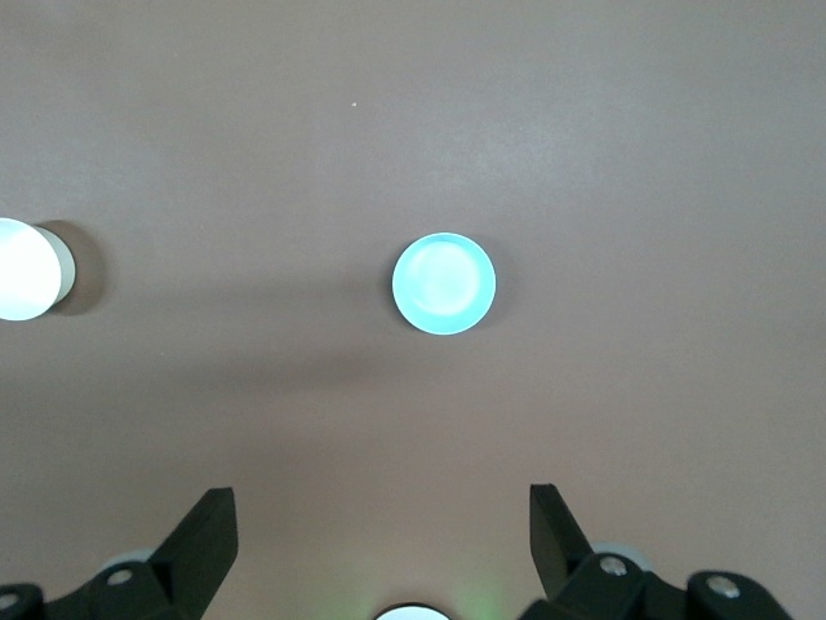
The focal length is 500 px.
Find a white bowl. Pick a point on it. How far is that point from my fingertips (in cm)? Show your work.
Where the fingertips would meet: at (383, 494), depth ≈ 16.4 cm
White bowl: at (27, 268), depth ≈ 57.3 cm
Ahead = object depth - fingertip depth = 57.3 - 16.4 = 40.9 cm
Right of the fingertips ≈ -43.9 cm
Down from the fingertips ≈ -11.1 cm
Distance = sqrt(ahead^2 + right^2 + down^2) = sqrt(40.9^2 + (-43.9)^2 + (-11.1)^2) = 61.0 cm
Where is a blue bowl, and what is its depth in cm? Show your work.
Position in the image: (444, 283)
Edges: (391, 284), (496, 284)
Size in the image = 496 - 391 = 105 px
Physical size ≈ 12.5 cm
Distance from the camera = focal length * physical size / size in the image = 500 * 12.5 / 105 = 59.5 cm
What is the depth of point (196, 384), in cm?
65.8
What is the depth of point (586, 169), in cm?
59.6
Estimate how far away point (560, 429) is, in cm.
66.6
